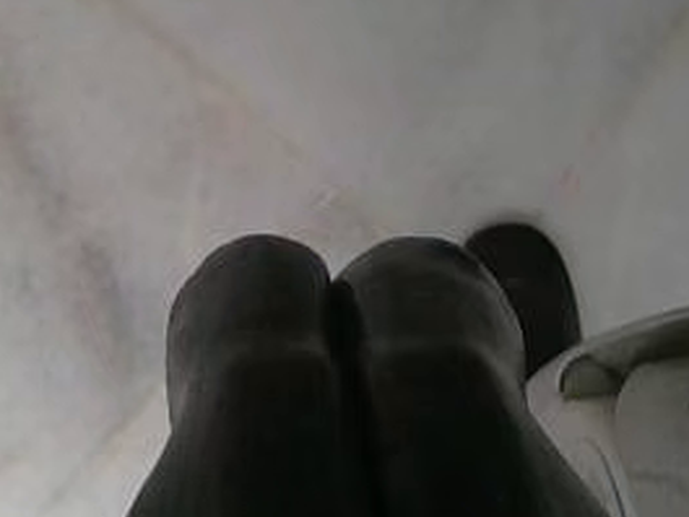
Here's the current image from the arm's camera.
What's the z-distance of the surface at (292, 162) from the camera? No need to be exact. approx. 62 centimetres
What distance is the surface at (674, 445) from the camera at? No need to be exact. approx. 24 centimetres
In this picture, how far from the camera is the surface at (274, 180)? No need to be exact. approx. 62 centimetres
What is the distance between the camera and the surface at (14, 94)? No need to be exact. approx. 62 centimetres
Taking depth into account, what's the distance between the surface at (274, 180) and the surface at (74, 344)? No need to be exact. approx. 16 centimetres
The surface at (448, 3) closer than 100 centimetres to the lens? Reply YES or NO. YES
